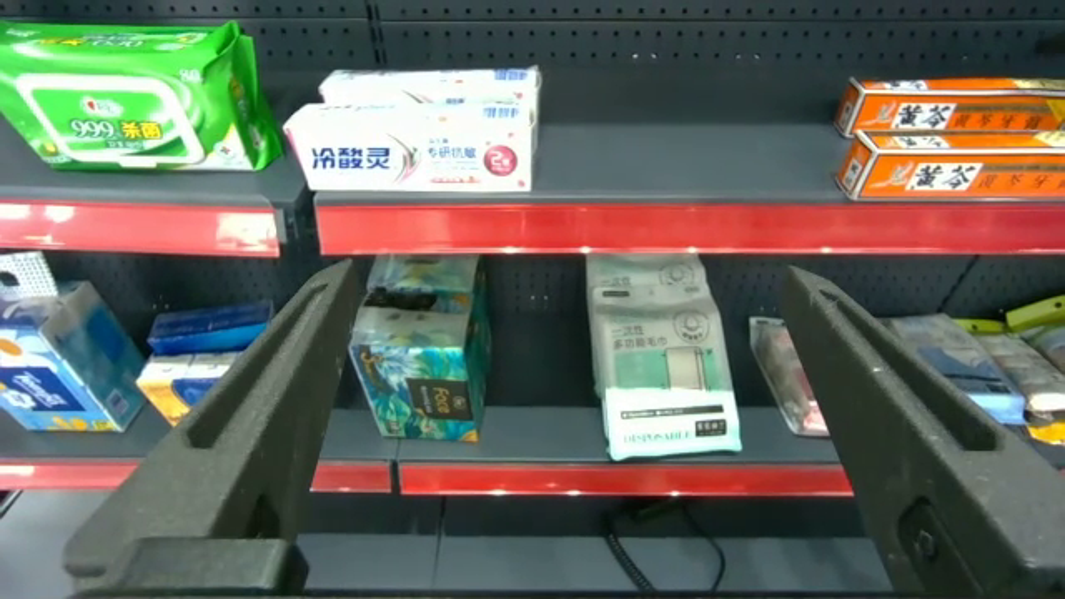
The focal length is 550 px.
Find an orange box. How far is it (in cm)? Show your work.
Pixel: (977, 165)
Edge pixels: (950, 133), (950, 198)
Size in the image = 198 - 133 = 65 px
Real size ≈ 5.0 cm
Depth = focal length · real size / size in the image = 550 · 5.0 / 65 = 42.3 cm
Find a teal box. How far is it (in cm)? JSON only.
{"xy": [72, 360], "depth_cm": 68.1}
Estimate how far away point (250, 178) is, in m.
0.466
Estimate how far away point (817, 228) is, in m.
0.443
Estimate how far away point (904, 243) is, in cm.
44.5
